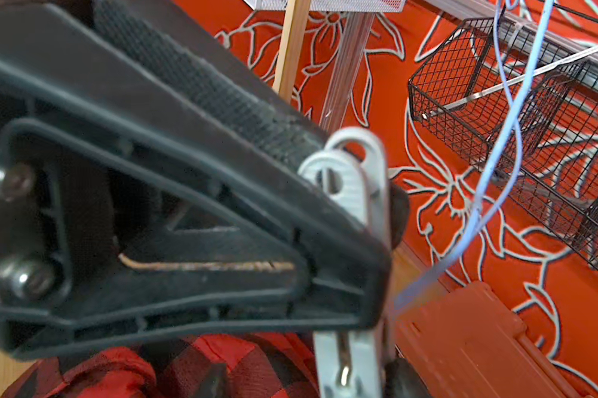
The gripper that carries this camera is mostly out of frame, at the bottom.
Question: Could you work out how far sideways the hand must move to line up with the cream-white clothespin near (351, 361)?
Answer: right: 0.008 metres

Question: please estimate depth for the cream-white clothespin near (351, 361)
Answer: 0.079 metres

